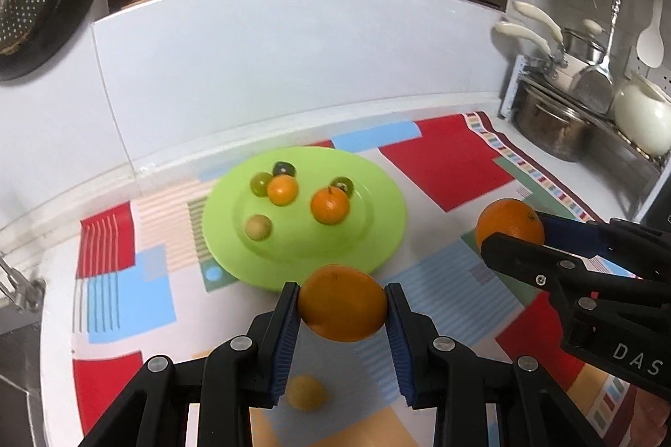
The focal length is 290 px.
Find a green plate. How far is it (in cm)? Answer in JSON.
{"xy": [383, 222], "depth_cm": 29.5}
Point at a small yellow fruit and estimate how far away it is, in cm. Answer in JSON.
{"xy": [304, 392], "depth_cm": 16.8}
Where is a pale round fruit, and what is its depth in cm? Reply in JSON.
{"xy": [258, 226], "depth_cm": 26.9}
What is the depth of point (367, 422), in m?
0.17
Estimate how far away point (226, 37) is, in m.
0.25
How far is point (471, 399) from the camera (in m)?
0.05
